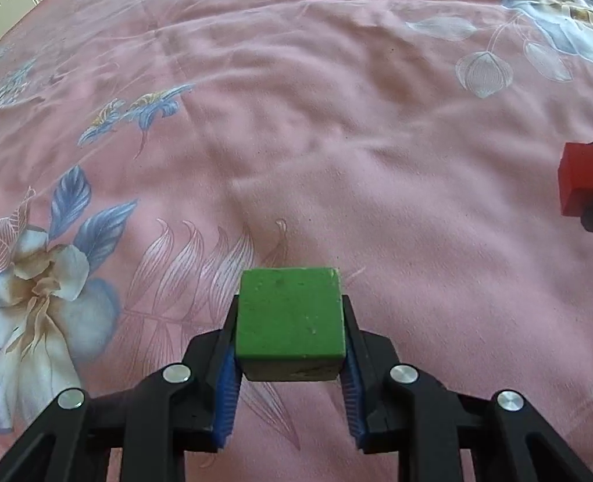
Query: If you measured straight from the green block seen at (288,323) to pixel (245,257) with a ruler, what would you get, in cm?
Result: 11.2
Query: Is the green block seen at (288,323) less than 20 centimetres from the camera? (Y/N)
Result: Y
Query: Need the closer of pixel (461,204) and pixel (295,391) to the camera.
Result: pixel (295,391)
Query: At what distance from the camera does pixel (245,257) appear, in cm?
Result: 20.4
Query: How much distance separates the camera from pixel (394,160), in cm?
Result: 21.2
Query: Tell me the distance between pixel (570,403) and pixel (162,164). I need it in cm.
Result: 30.5
